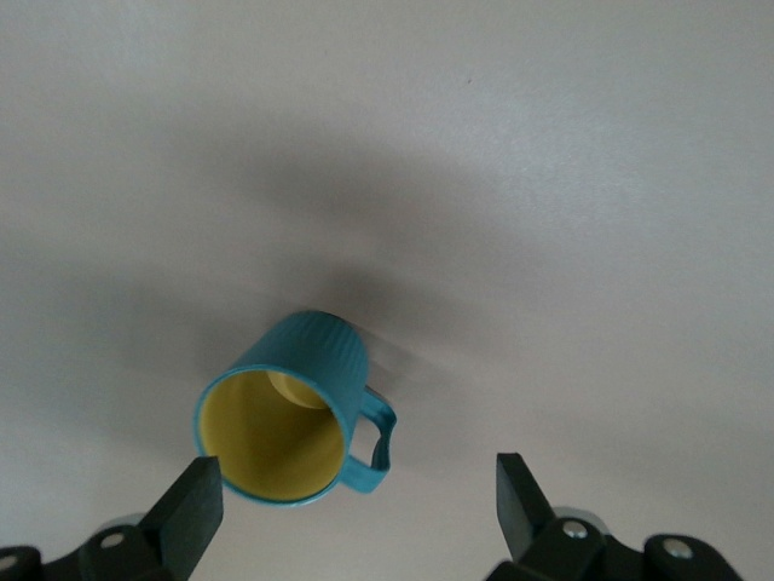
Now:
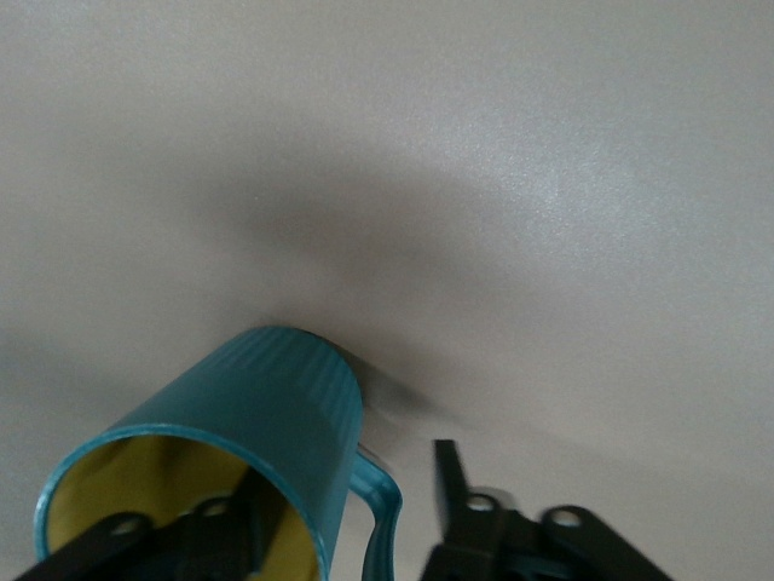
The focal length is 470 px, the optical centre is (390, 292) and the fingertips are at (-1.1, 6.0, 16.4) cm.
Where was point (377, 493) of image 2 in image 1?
[380, 416]
